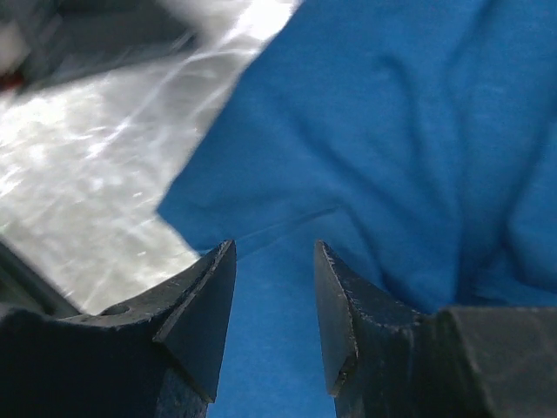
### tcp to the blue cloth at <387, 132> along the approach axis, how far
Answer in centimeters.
Approximately 7.0 cm

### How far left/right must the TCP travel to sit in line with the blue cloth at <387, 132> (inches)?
Right: 2.4 in

